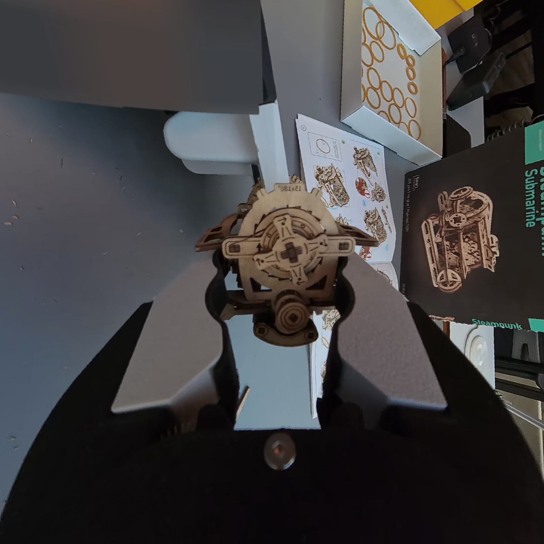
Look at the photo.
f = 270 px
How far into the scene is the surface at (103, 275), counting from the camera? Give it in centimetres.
18.0 cm.

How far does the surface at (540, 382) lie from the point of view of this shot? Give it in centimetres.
Estimated at 102.4 cm.

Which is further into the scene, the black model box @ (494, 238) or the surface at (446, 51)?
Probably the surface at (446, 51).

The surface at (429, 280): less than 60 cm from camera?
yes

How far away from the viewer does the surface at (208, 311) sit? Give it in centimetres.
I'd say 9.0 cm.

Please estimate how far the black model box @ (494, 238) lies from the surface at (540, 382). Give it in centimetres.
approx 123.0 cm

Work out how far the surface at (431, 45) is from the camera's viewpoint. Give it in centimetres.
Estimated at 37.8 cm.

